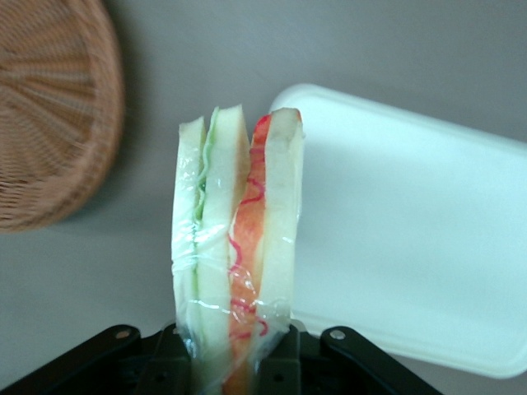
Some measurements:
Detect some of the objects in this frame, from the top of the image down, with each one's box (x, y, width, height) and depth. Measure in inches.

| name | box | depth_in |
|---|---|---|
| brown wicker basket | [0, 0, 124, 233] | 11.6 |
| white plastic tray | [272, 85, 255, 293] | 13.3 |

